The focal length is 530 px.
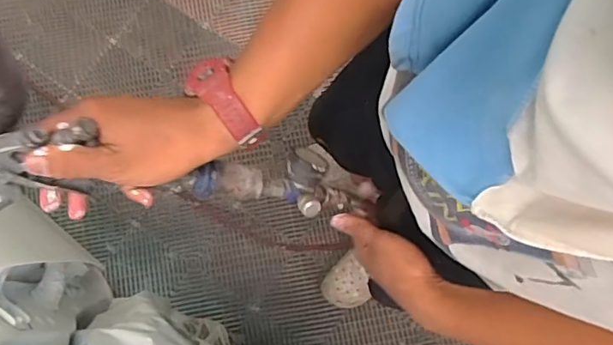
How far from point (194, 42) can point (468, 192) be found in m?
1.41

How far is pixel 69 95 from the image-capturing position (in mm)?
1528

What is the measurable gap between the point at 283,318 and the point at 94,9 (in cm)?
108.3

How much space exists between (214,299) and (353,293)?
36.3cm

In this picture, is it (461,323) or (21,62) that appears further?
(21,62)

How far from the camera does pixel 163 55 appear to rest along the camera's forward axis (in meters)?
1.59

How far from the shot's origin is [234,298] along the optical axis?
1.38 metres

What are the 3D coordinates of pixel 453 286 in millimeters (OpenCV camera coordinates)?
(142, 111, 523)

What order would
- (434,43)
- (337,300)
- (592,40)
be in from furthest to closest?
(337,300) > (434,43) > (592,40)

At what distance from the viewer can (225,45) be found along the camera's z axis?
5.382 feet

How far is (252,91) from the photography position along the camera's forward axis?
39.7cm

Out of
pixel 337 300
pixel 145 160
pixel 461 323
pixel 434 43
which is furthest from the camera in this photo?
pixel 337 300

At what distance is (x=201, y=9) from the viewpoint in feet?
5.32

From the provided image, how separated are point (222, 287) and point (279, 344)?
20.8 cm

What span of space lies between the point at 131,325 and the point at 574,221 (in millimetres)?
692

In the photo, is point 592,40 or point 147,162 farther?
point 147,162

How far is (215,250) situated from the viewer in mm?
1424

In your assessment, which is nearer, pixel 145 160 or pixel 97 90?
pixel 145 160

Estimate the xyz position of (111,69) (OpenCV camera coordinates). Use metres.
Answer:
(-0.589, -0.312, 1.564)

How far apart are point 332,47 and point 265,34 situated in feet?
0.17

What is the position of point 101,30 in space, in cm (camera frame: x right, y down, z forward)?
(-62.2, -43.0, 157.1)

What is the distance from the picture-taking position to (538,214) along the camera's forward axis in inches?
11.95

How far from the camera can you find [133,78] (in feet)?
5.17
